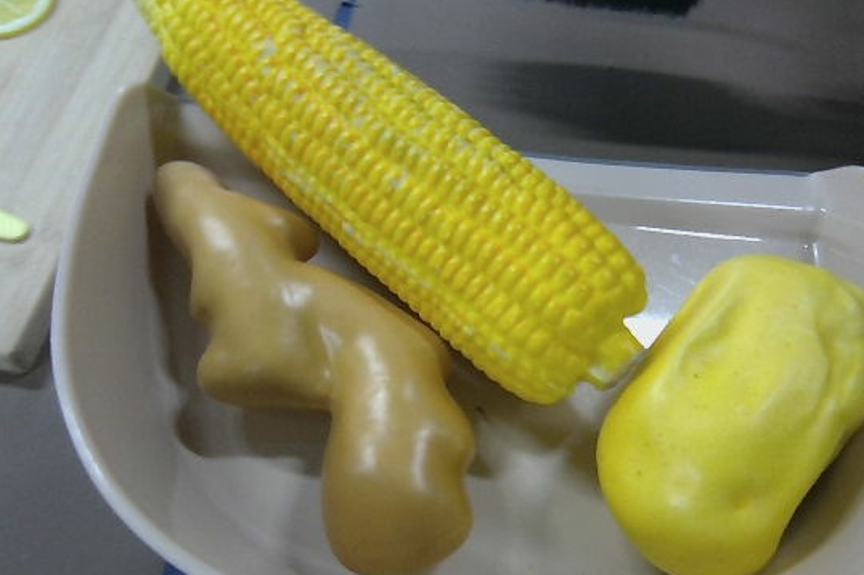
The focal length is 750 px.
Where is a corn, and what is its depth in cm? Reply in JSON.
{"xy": [466, 230], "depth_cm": 18.3}
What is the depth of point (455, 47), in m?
0.449
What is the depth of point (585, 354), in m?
0.184
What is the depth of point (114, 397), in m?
0.189
